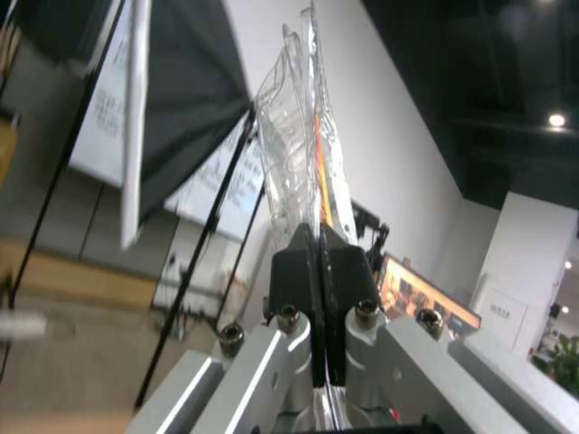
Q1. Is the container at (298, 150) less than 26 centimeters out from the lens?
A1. Yes

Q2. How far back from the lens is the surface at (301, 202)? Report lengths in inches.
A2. It's roughly 6.4 inches from the lens.

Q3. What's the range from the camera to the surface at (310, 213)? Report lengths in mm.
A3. About 155 millimeters.

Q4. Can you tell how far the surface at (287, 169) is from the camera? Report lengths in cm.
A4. 17.0 centimeters, roughly.

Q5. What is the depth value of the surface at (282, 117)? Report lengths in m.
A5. Looks like 0.172 meters.

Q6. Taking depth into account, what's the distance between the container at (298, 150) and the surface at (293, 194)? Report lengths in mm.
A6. roughly 19 millimeters

